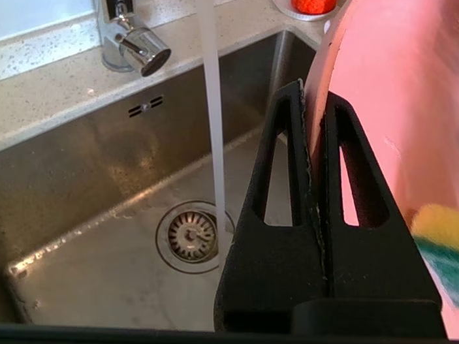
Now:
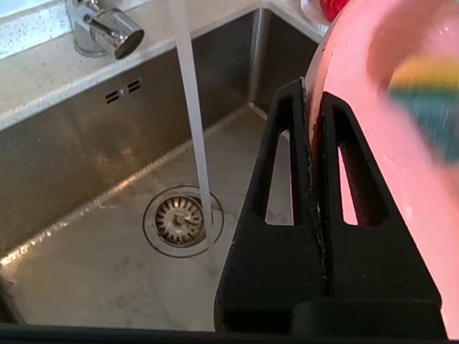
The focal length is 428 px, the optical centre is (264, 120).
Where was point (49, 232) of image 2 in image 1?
[65, 240]
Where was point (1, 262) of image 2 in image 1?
[17, 266]
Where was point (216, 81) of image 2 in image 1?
[236, 99]
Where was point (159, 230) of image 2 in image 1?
[171, 244]
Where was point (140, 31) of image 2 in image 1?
[167, 50]
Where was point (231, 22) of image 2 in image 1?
[254, 43]
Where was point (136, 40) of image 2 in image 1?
[163, 59]
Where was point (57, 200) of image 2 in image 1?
[74, 208]
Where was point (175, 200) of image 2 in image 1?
[188, 215]
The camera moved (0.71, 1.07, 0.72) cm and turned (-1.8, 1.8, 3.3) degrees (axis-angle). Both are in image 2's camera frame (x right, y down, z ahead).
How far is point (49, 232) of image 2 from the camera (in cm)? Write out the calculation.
In image 1: (65, 240)
Lens distortion: small
Without the rotation = (65, 240) rotated by (1.8, -1.8, -3.3) degrees = (57, 239)
Shift in x = 57 − 49 = 8 px, too small to triangulate
Depth by eye ≈ 62.4 cm
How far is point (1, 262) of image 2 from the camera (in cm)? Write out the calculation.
In image 1: (17, 266)
Lens distortion: small
Without the rotation = (17, 266) rotated by (1.8, -1.8, -3.3) degrees = (10, 268)
Shift in x = 10 − 1 = 9 px, too small to triangulate
Depth by eye ≈ 59.2 cm
